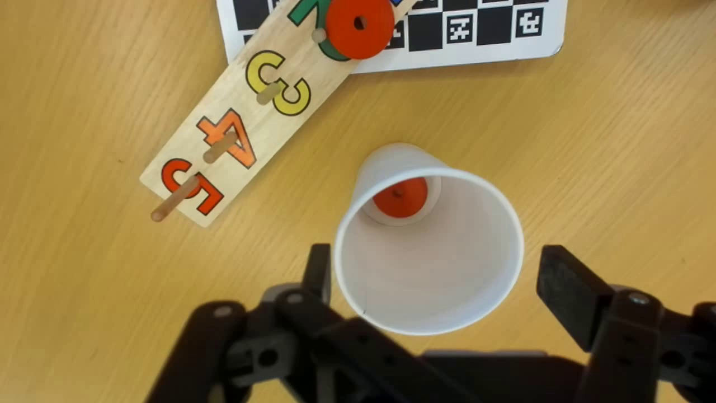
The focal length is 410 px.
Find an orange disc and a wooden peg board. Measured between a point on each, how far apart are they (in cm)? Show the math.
Orange disc: pixel (359, 18), depth: about 22.1 cm
Wooden peg board: pixel (282, 57), depth: about 23.4 cm
Difference in the image plane: about 4.7 cm
Depth difference = 23.4 - 22.1 = 1.3 cm
Distance = sqrt(difference in the image plane^2 + depth difference^2) = sqrt(4.7^2 + 1.3^2) = 4.9 cm
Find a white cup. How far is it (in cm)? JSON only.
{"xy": [428, 265], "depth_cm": 25.0}
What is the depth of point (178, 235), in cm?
29.7
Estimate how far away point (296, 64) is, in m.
0.24
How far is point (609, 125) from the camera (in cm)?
28.4
